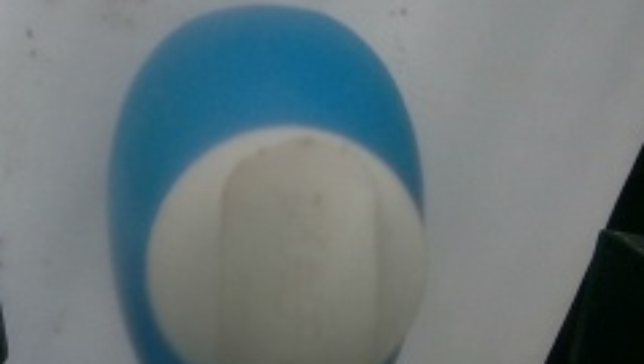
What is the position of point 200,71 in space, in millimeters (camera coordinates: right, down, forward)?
(-50, -45, 240)

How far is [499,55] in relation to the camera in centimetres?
26.5

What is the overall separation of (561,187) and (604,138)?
2.7 centimetres

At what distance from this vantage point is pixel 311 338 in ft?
0.20

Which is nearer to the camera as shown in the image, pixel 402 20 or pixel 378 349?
pixel 378 349

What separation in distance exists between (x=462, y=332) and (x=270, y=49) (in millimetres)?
154

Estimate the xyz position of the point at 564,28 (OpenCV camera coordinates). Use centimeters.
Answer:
(10.0, -6.4, 26.9)

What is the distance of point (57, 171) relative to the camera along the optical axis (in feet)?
0.78

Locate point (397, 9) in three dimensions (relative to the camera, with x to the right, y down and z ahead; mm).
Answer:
(30, -71, 255)

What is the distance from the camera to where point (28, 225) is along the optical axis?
0.24 m

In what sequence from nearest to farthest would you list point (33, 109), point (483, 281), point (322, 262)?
point (322, 262)
point (33, 109)
point (483, 281)

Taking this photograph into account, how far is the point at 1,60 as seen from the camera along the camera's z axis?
0.23m

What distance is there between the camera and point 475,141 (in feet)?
0.88

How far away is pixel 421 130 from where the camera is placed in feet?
0.86

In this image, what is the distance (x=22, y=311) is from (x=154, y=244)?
0.703 ft

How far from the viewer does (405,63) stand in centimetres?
25.9

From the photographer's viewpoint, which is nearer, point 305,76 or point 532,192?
point 305,76

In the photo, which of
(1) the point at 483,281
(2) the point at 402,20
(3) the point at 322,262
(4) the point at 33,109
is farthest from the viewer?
(1) the point at 483,281

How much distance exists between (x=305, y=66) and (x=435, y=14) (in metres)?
0.06

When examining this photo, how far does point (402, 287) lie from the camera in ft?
0.22

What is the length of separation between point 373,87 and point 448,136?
4.0cm

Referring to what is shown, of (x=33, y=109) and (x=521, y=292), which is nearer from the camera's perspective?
(x=33, y=109)

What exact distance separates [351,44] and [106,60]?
102 mm
